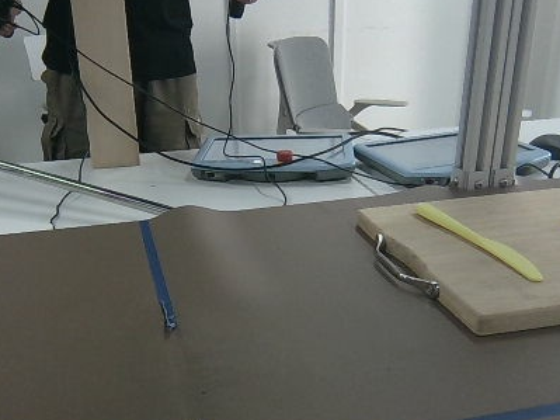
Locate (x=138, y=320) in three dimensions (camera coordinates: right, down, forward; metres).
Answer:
(-0.110, 0.086, 0.497)

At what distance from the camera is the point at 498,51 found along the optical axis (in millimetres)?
723

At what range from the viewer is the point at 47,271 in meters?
0.581

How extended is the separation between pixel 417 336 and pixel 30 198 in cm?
83.6

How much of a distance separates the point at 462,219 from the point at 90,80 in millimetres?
812

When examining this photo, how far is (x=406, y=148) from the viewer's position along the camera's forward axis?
126.6cm

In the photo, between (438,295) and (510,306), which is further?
(438,295)

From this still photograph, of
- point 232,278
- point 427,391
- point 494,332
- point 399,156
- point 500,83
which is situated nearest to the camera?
point 427,391

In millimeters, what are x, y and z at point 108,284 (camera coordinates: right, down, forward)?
(-149, 64, 556)

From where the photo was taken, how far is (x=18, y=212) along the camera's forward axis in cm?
104.3

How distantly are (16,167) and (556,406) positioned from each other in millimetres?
910

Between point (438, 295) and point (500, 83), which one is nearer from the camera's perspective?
point (438, 295)

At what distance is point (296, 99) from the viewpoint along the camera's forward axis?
2248 millimetres

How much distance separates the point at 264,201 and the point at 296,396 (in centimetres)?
68.4

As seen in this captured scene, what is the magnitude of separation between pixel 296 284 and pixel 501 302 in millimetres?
163

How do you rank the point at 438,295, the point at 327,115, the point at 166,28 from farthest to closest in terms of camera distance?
the point at 327,115, the point at 166,28, the point at 438,295

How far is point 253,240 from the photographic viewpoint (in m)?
0.646

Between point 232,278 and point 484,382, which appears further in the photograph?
point 232,278

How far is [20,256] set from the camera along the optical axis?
615 millimetres

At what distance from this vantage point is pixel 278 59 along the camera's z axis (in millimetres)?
2167

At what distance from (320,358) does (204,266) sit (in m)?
0.183

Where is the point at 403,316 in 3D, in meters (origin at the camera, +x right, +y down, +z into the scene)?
(0.094, 0.082, 0.502)

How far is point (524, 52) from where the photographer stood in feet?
2.396
